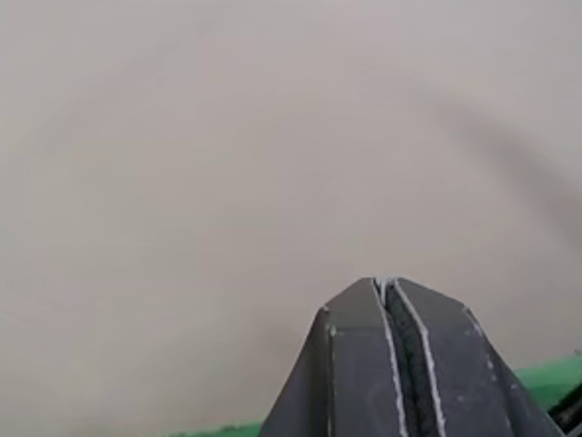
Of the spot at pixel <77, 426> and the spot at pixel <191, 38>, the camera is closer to the spot at pixel <77, 426>.
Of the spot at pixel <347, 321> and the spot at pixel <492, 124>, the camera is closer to the spot at pixel <347, 321>.
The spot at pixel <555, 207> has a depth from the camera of 181 millimetres.
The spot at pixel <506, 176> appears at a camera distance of 186 millimetres.
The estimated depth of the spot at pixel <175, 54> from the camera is 197 millimetres.
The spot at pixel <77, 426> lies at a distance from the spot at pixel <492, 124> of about 126 millimetres.
